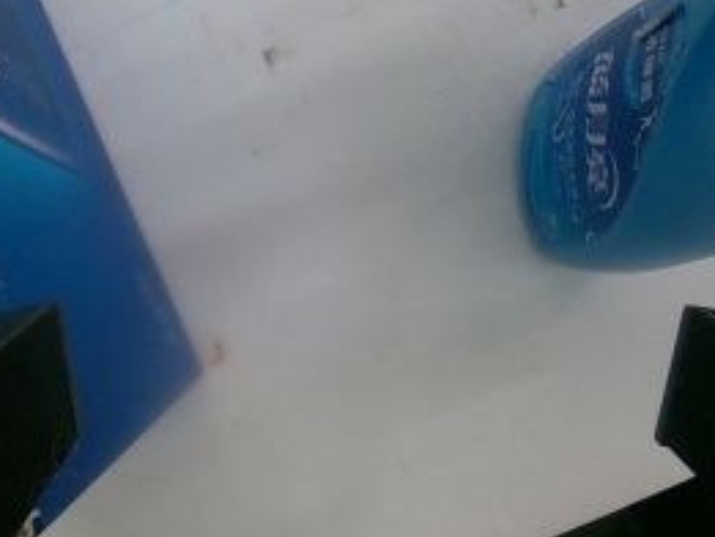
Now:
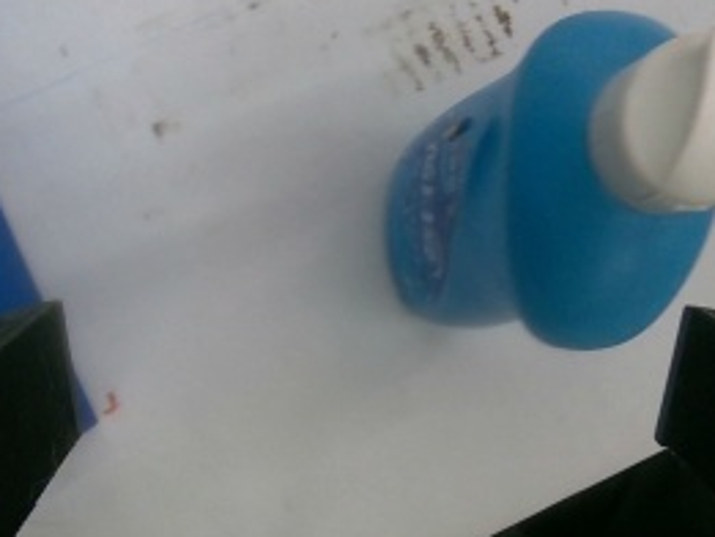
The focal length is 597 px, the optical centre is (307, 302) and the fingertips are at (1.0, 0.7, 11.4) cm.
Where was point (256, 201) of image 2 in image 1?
[374, 136]
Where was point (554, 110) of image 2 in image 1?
out of view
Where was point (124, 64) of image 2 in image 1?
out of view
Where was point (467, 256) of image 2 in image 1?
[666, 174]
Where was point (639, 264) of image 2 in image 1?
out of view
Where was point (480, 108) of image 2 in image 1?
out of view
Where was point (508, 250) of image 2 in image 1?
out of view
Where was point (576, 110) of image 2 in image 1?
out of view
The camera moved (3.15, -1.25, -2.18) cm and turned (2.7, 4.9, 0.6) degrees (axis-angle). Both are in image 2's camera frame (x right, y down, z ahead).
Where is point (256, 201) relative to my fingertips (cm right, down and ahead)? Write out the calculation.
Same point in image 1: (374, 136)
Lens distortion: small
With the camera's turn undone = (374, 136) rotated by (-2.7, -4.9, -0.6) degrees = (321, 166)
Parallax in x = 321 - 256 = 65 px
Pixels from centre = 321 - 307 = 14 px
Depth = (focal length * move right - pixels from centre * move ahead) / parallax = (597 * 3.15 - 14 * (-2.18)) / 65 = (1880.55 - (-30.52)) / 65 = 1911.07 / 65 = 29.4 cm
Right of the camera = (x - centre x) * depth / focal length = (256 - 307) * 29.4 / 597 = -2.5 cm
Down from the camera = (y - centre y) * depth / focal length = (201 - 302) * 29.4 / 597 = -5.0 cm
Offset = (right, down, depth) - fingertips = (-2.5, -5.0, 29.4) - (1.0, 0.7, 11.4) = (-3.5, -5.7, 18.0) cm
Between the fingers? no
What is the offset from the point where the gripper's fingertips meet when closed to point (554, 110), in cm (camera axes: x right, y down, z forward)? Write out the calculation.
Same point in image 1: out of view, so can't triangulate
Estimated depth: about 13.2 cm
Right of the camera = (x - centre x) * depth / focal length = (554 - 307) * 13.2 / 597 = 5.5 cm
Down from the camera = (y - centre y) * depth / focal length = (110 - 302) * 13.2 / 597 = -4.2 cm
Offset = (right, down, depth) - fingertips = (5.5, -4.2, 13.2) - (1.0, 0.7, 11.4) = (4.5, -4.9, 1.8) cm
Between the fingers? no
